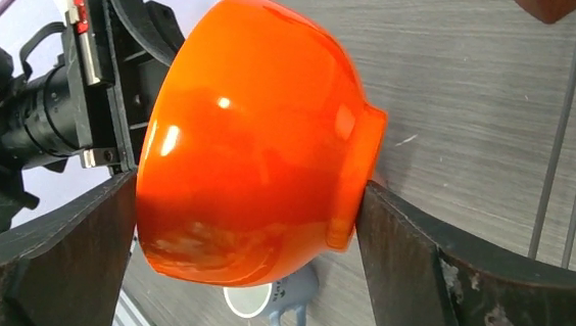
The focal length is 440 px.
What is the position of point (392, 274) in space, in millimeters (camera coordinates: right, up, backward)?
(25, -27, -112)

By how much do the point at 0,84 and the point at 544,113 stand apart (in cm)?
41.2

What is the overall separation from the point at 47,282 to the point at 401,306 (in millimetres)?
77

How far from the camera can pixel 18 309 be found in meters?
0.073

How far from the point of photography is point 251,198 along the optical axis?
0.404 ft

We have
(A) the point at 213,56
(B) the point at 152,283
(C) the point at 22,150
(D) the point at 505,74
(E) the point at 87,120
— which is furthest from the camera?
(B) the point at 152,283

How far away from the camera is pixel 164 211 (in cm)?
12.3

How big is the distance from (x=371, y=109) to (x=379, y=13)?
1.355ft

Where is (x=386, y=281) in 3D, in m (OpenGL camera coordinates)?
(0.025, -0.030, -0.117)

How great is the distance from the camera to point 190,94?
0.120 metres

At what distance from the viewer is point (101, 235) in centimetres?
11.4

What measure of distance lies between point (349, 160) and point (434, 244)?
46mm

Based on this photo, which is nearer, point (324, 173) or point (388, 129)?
point (324, 173)

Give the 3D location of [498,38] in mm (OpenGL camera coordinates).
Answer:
(194, 116, -417)

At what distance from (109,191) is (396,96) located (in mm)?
399

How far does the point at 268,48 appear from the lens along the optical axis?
5.03 inches

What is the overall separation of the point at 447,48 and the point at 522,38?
67 mm

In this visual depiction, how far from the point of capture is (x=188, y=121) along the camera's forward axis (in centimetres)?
11.9

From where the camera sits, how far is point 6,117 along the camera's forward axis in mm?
268

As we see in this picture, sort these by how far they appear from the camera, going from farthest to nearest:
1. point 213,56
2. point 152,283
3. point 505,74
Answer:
point 152,283 → point 505,74 → point 213,56

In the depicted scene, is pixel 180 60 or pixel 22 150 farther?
pixel 22 150

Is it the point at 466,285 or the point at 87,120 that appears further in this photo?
the point at 87,120

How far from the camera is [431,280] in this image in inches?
3.52
